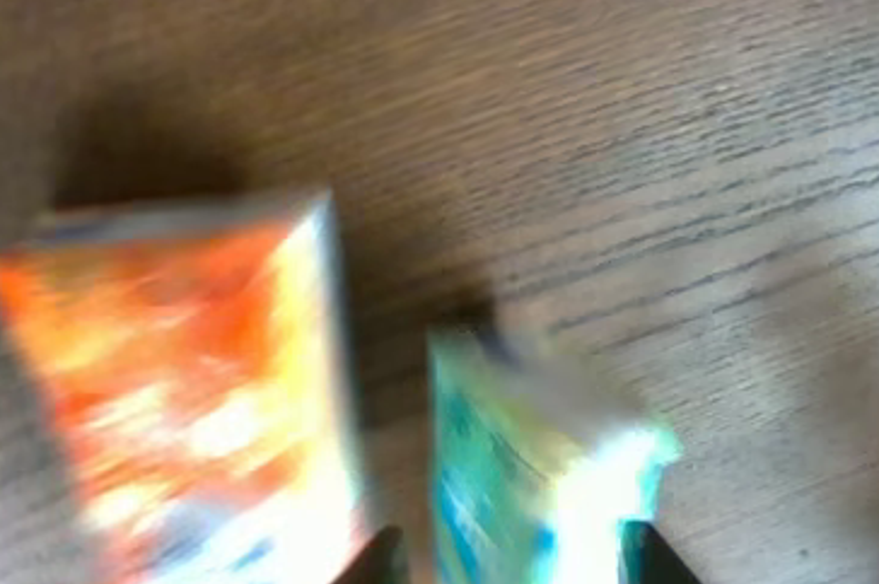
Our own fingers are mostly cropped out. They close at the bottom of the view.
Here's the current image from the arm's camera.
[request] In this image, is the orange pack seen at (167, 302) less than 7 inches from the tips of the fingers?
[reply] Yes.
